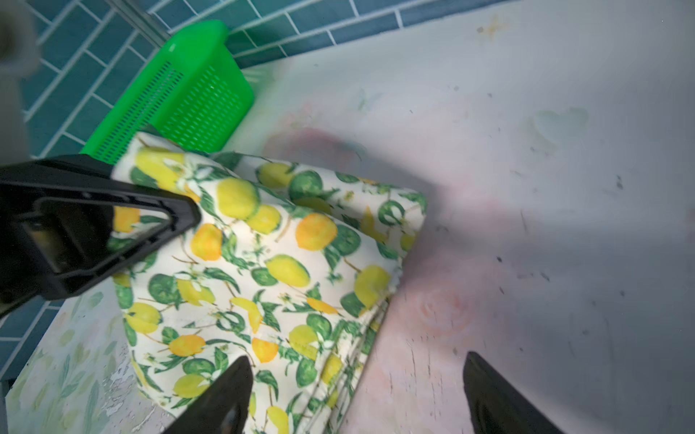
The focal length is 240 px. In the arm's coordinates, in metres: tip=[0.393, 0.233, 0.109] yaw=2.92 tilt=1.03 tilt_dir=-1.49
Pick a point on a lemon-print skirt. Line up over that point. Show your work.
Lemon-print skirt: at (273, 285)
Going straight down, the gripper lands at: (412, 365)
Offset right in the picture ≈ -0.060 m
Offset up in the picture ≈ 0.041 m
Picture right, in the arm's axes = (cos(yaw), sin(yaw)) = (cos(2.92), sin(2.92)) = (-0.976, 0.220)
Picture up, in the arm's axes = (-sin(yaw), cos(yaw)) = (-0.220, -0.976)
Move = offset right * picture right + offset up * picture up = -0.060 * (-0.976, 0.220) + 0.041 * (-0.220, -0.976) = (0.050, -0.053) m
New position = tip + move = (0.393, 0.233) + (0.050, -0.053) = (0.443, 0.180) m
Length of the move = sqrt(0.050^2 + (-0.053)^2) = 0.073 m
Lined up before the move (within 0.02 m)? 0.073 >= 0.02, so no
